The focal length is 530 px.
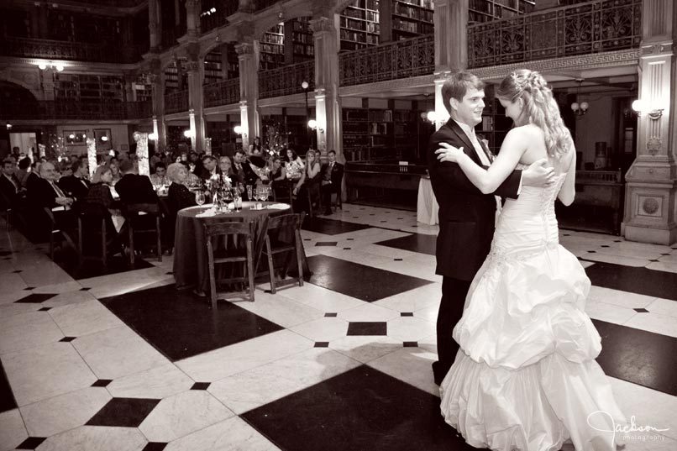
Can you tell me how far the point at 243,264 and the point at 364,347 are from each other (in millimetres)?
2027

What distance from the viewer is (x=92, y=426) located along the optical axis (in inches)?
111

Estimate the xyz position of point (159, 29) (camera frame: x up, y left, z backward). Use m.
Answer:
(7.98, 7.31, -21.69)

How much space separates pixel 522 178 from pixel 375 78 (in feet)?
32.9

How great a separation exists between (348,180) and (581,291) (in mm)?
10365

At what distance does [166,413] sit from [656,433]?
250 cm

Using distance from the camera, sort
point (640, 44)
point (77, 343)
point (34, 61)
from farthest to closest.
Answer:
point (34, 61) > point (640, 44) > point (77, 343)

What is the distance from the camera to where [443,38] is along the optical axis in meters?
9.91

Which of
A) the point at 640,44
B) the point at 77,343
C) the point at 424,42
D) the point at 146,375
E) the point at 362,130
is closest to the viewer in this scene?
the point at 146,375

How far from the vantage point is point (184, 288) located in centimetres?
552

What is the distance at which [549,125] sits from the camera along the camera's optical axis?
229 centimetres

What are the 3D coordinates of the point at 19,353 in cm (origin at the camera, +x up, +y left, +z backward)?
(-94, 234, -391)

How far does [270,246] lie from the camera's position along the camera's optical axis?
532 cm

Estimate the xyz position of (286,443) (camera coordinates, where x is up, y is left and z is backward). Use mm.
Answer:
(-1060, 252, -2592)

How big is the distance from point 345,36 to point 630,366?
39.5 ft

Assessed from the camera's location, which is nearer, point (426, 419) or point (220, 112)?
point (426, 419)

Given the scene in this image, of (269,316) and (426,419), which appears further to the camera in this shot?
(269,316)

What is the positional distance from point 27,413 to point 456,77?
2.94 metres

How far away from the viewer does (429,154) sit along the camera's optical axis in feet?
8.57

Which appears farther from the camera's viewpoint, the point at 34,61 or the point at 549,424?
the point at 34,61

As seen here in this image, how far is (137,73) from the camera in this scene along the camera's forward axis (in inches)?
945

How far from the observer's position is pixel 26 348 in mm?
4027

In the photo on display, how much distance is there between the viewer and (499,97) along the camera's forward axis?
2.39 metres
